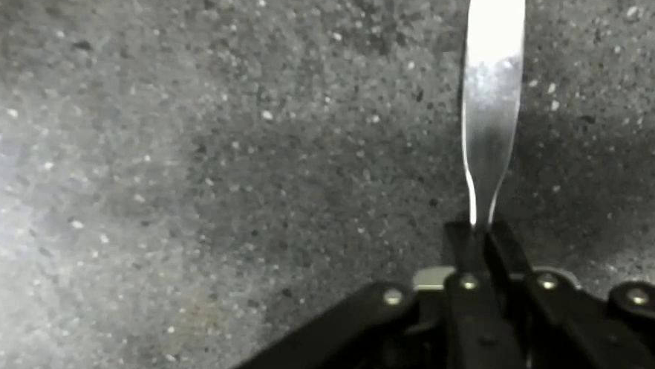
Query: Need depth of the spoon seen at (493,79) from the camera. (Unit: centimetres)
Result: 15.1
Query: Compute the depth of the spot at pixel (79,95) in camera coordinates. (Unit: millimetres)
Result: 173
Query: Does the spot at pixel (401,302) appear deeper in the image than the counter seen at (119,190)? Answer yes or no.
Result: no
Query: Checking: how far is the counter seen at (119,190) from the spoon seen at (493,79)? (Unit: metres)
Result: 0.122
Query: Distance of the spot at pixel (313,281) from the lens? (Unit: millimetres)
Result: 185
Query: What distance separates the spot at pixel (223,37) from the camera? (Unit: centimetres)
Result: 16.1
